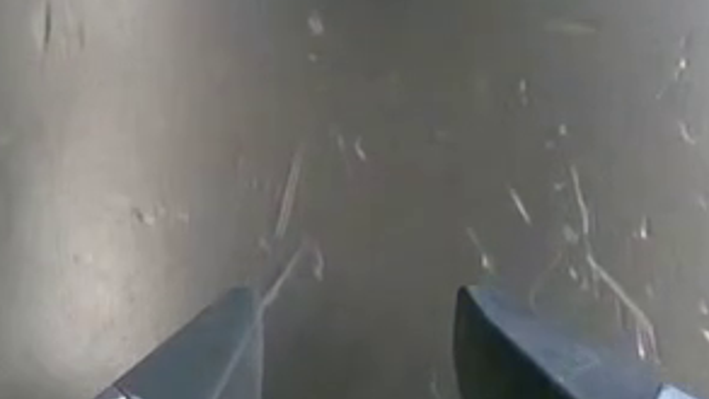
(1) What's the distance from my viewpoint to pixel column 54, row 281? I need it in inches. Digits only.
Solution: 6.6
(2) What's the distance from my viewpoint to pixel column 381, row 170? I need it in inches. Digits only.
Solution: 7.2
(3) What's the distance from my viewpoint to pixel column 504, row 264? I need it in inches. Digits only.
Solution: 7.2
